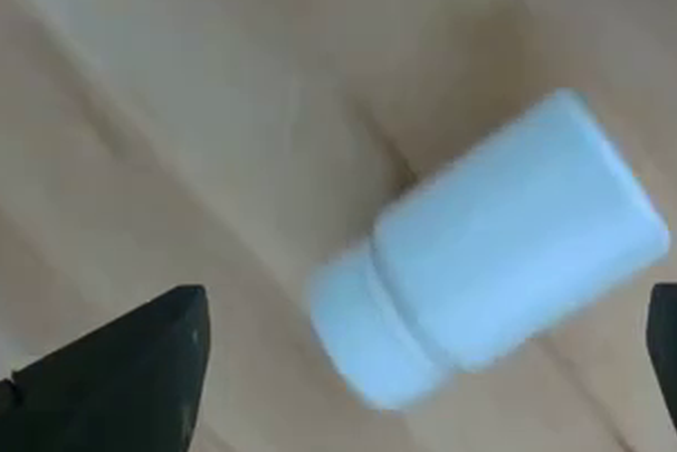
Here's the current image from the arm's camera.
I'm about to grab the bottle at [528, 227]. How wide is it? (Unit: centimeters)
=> roughly 3.8 centimeters
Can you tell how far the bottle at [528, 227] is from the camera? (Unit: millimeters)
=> roughly 137 millimeters
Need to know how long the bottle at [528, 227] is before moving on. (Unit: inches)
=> roughly 2.8 inches
